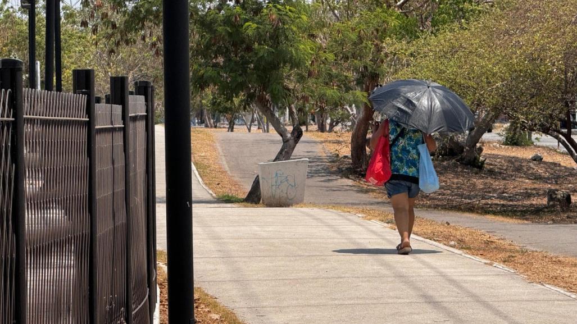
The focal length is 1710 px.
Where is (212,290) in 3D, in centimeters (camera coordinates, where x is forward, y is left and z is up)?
(1523, 68, -114)

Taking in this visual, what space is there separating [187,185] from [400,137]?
8836mm

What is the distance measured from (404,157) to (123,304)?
26.9ft

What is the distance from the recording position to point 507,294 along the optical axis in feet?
49.1

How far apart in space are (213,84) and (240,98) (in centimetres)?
412

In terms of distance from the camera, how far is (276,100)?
35969 millimetres

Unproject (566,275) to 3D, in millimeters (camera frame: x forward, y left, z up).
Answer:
(17312, -2817, -1152)

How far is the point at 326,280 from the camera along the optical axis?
631 inches

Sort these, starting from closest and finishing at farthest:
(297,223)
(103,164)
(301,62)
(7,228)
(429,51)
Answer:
(7,228) → (103,164) → (297,223) → (301,62) → (429,51)

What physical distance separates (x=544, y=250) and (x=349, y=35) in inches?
683

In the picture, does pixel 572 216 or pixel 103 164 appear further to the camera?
pixel 572 216

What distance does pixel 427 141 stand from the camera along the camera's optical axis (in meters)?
19.0

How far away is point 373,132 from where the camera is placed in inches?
766

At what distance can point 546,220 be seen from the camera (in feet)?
120

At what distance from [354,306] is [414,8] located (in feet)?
139

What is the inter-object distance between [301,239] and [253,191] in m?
17.0

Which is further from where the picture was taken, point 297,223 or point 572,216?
point 572,216

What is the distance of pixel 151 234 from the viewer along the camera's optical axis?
13094mm

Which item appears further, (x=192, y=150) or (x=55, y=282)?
(x=192, y=150)

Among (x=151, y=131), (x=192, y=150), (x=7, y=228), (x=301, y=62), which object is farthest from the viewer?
(x=192, y=150)

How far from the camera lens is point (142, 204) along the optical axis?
12.8 meters

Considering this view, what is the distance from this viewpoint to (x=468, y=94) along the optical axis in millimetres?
39500

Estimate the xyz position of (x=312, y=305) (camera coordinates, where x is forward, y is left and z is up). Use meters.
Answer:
(13.95, -0.19, -1.17)
